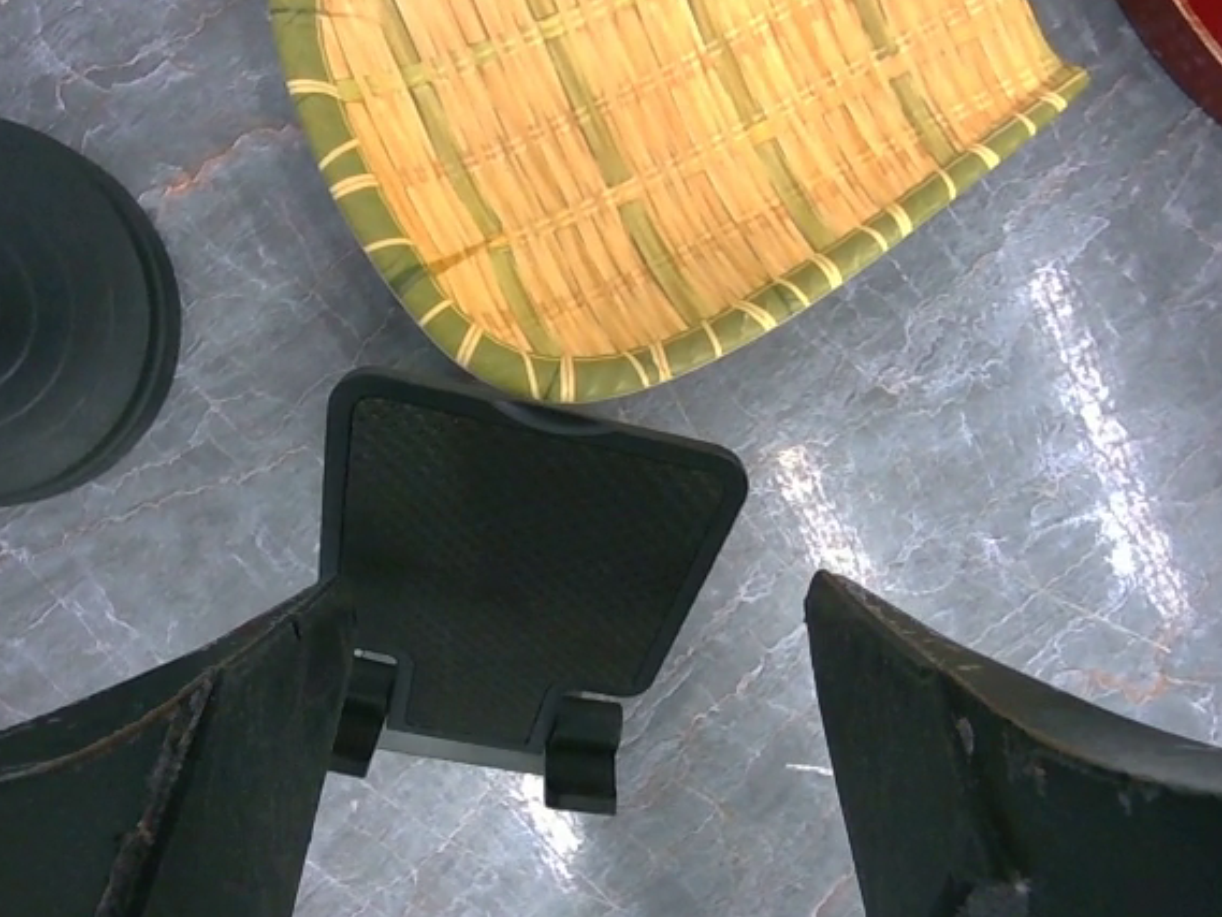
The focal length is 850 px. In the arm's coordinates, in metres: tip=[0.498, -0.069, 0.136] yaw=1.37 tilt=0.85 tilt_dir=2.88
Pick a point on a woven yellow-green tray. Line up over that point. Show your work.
Woven yellow-green tray: pixel (604, 172)
Going straight down, the gripper lands at: (579, 587)
Offset right in the image ≈ 0.014 m
Offset up in the image ≈ 0.110 m
Image right, in the arm's axes = (cos(yaw), sin(yaw)) = (cos(1.37), sin(1.37)) = (0.199, 0.980)
Image up, in the arm's axes = (-sin(yaw), cos(yaw)) = (-0.980, 0.199)
Move = offset right × image right + offset up × image up = 0.014 × (0.199, 0.980) + 0.110 × (-0.980, 0.199) = (-0.105, 0.036) m
Goal = tip + move = (0.498, -0.069) + (-0.105, 0.036) = (0.393, -0.033) m
Distance to move = √((-0.105)² + 0.036²) = 0.111 m
Lined up before moving (within 0.02 m)? 0.111 ≥ 0.02, so no
